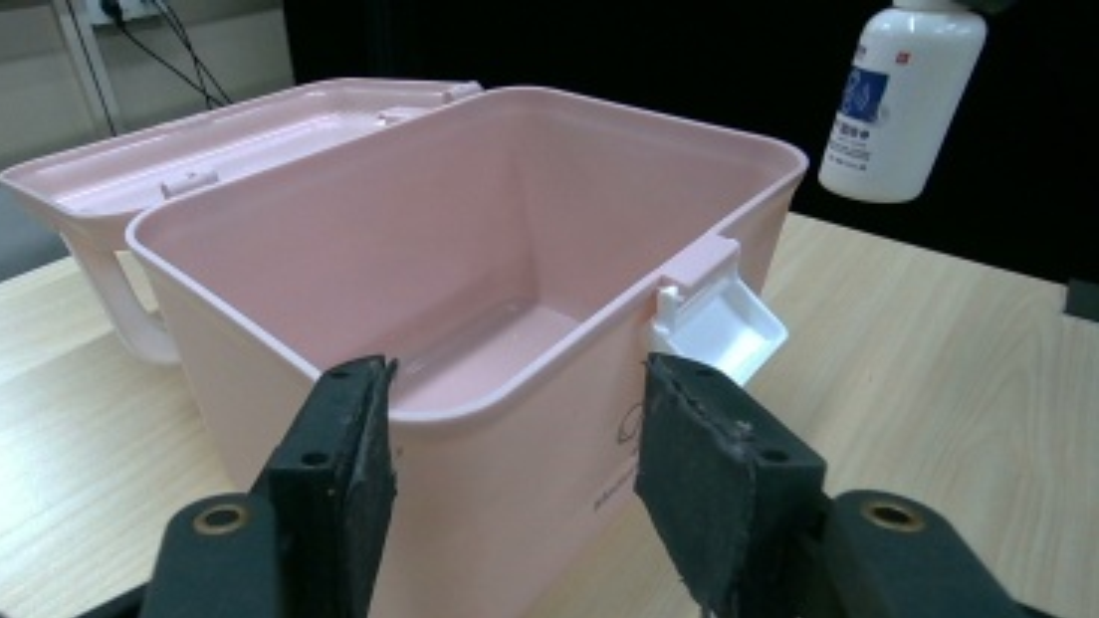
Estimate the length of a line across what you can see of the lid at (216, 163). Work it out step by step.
Actual size ~ 21.6 cm
Edges: (36, 214), (479, 90)
Size in pixels = sqrt((479 - 36)**2 + (214 - 90)**2) = 460 px
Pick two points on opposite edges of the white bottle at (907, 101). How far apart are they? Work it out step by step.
Actual size ~ 3.1 cm
Edges: (850, 79), (950, 119)
Size in pixels = sqrt((950 - 850)**2 + (119 - 79)**2) = 108 px
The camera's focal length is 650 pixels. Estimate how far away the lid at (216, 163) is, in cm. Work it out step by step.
Depth = focal length * actual size / size in pixels = 650 * 21.6 / 460 = 30.5 cm
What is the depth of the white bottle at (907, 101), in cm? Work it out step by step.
Depth = focal length * actual size / size in pixels = 650 * 3.1 / 108 = 18.7 cm
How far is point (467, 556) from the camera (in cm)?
17.8
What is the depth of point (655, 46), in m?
1.016
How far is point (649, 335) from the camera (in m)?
0.188
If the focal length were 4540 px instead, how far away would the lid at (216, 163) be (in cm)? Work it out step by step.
Depth = focal length * actual size / size in pixels = 4540 * 21.6 / 460 = 213.2 cm
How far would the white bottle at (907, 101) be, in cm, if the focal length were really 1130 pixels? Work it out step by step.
Depth = focal length * actual size / size in pixels = 1130 * 3.1 / 108 = 32.4 cm
